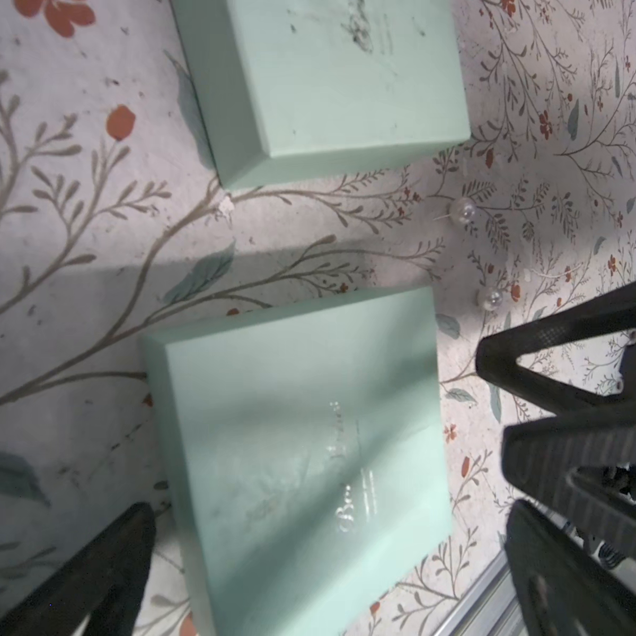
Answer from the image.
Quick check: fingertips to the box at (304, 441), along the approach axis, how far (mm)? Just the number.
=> 10
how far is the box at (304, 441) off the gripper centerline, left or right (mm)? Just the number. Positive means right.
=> -6
